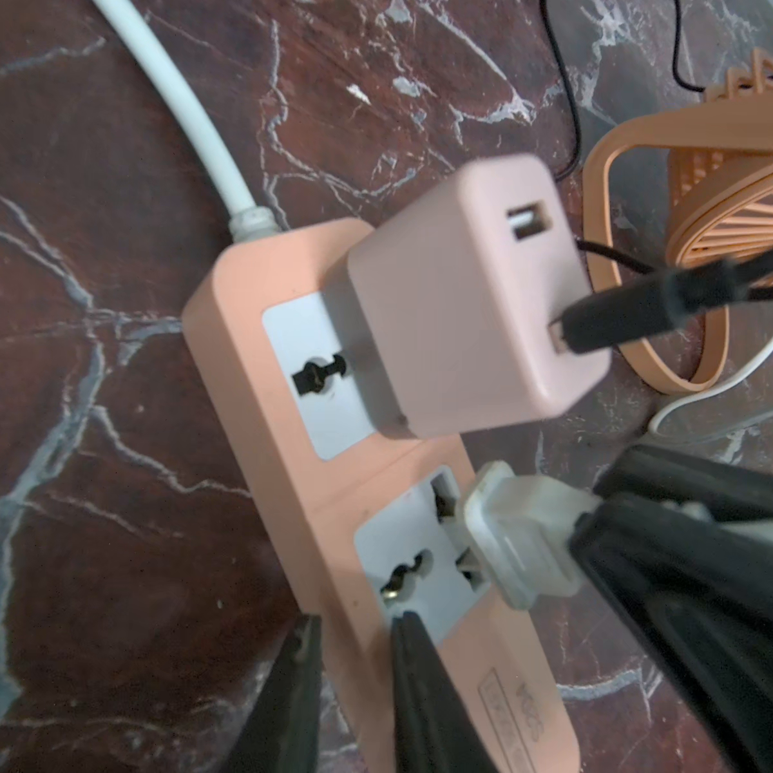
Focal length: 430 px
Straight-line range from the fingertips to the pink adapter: 70 mm.
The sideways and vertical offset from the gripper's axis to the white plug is 34 mm to the right and 23 mm up.
